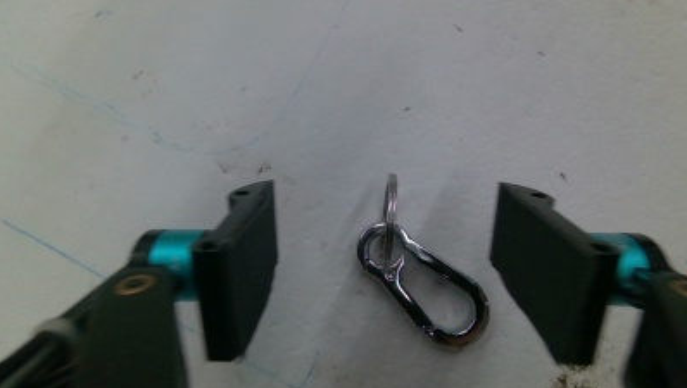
### Point to the clip. Answer in JSON.
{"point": [423, 281]}

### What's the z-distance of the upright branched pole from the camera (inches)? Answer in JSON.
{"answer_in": null}

### Depth to the point at (352, 321), please. (in inches) Answer in JSON.
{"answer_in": 4.9}

### Is the point at (573, 173) more distant from the camera than 3 in? Answer in JSON.
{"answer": true}

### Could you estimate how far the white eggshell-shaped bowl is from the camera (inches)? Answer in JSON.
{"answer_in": null}

